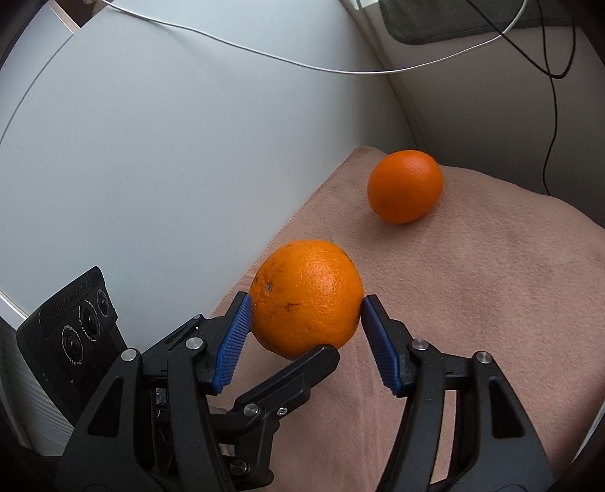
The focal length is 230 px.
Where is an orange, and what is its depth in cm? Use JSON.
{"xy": [307, 289], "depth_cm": 10.0}
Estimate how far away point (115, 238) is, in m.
0.184
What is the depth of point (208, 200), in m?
0.236
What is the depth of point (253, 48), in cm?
19.6
